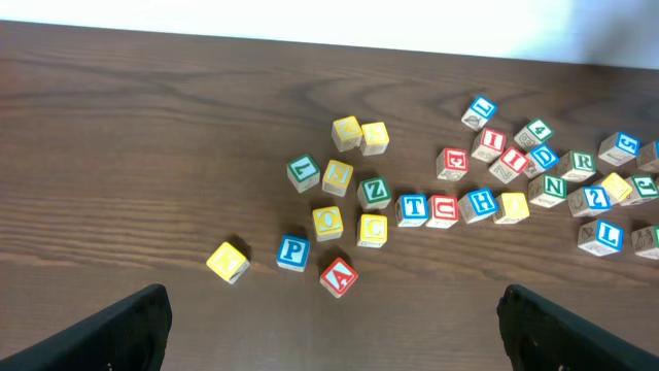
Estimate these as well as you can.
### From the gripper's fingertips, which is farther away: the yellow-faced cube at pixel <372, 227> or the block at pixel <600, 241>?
the block

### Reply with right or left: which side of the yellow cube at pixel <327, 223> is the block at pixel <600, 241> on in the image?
right

